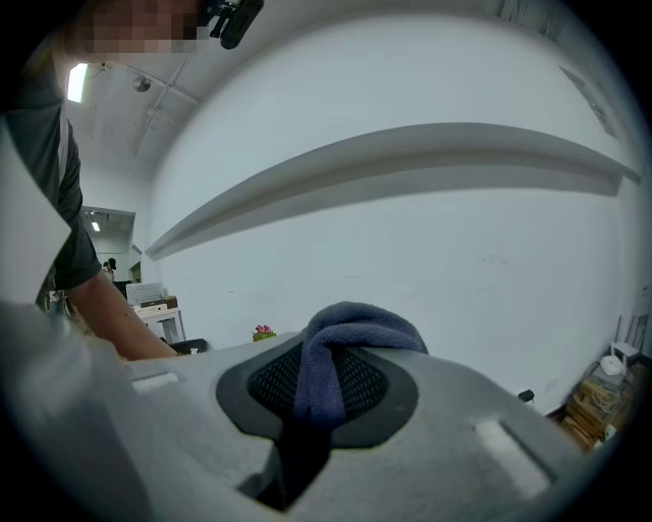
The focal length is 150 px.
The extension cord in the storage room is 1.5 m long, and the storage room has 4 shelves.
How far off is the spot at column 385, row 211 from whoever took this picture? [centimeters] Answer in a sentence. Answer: The spot at column 385, row 211 sits about 49.4 cm away.
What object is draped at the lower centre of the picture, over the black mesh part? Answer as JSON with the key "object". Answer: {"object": "towel"}
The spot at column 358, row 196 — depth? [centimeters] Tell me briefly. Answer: Depth: 52.8 cm.
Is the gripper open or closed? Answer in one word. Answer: Closed
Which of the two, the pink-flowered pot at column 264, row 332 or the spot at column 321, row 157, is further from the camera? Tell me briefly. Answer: Farther: the pink-flowered pot at column 264, row 332
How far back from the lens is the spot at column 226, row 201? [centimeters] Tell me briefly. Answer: 68.7 cm.
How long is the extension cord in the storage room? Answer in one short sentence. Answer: The extension cord is 1.5 m long.
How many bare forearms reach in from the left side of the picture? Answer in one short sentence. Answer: There is one bare forearm.
